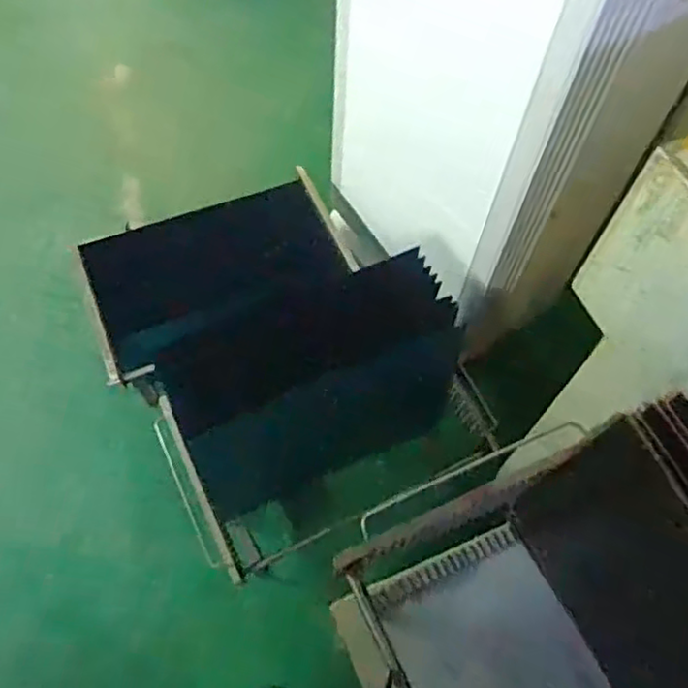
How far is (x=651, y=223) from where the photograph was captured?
743 mm

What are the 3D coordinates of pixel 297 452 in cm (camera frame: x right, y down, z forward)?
(-10.7, 25.2, 157.7)

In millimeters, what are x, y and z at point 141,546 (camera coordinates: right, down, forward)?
(-476, 476, 1594)

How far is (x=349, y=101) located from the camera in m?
1.55

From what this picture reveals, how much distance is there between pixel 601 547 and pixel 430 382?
22.03 inches

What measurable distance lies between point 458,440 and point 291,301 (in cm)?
51.8

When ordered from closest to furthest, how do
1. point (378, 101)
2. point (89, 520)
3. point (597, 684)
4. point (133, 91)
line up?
point (597, 684) < point (378, 101) < point (89, 520) < point (133, 91)

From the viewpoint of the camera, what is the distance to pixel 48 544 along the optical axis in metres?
1.61

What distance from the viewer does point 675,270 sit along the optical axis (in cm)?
73.3

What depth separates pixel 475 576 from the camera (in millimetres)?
1004

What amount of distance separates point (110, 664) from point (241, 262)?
0.95m

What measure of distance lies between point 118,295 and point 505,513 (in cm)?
108.5

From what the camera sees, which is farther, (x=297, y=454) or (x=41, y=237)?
(x=41, y=237)

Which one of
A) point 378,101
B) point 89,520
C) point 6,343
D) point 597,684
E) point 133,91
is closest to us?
point 597,684

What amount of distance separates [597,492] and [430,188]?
30.55 inches

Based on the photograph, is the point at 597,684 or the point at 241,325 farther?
the point at 241,325

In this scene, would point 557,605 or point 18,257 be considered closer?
point 557,605

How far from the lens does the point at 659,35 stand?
114.4 cm

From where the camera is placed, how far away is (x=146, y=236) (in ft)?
5.47

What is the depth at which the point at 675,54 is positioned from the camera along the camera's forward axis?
3.855 feet

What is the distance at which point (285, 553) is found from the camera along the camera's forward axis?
149.6 centimetres

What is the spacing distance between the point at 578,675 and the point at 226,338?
1.07 metres

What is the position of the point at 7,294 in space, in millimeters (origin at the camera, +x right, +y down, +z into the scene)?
(-932, -138, 1873)
